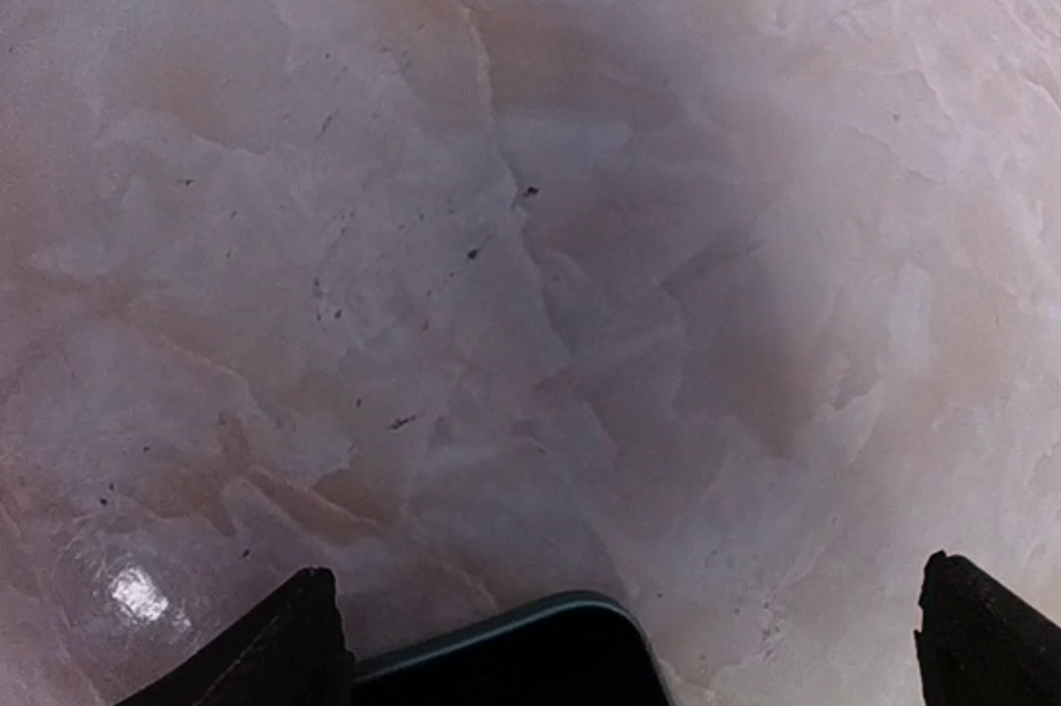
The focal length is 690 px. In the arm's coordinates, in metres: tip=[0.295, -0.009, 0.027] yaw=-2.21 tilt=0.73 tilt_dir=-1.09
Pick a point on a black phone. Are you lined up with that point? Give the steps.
Black phone: pixel (557, 666)
Going straight down, the gripper lands at: (584, 575)
Offset right in the picture: about -0.008 m
Offset up in the picture: about -0.013 m
Picture right, in the arm's axes = (cos(yaw), sin(yaw)) = (cos(-2.21), sin(-2.21)) = (-0.597, -0.803)
Picture up, in the arm's axes = (-sin(yaw), cos(yaw)) = (0.803, -0.597)
Move = offset right * picture right + offset up * picture up = -0.008 * (-0.597, -0.803) + (-0.013) * (0.803, -0.597) = (-0.006, 0.014) m
New position = tip + move = (0.295, -0.009) + (-0.006, 0.014) = (0.289, 0.005) m
Length of the move = sqrt((-0.006)^2 + 0.014^2) = 0.015 m
Lined up (within 0.02 m)? 0.015 < 0.02, so yes
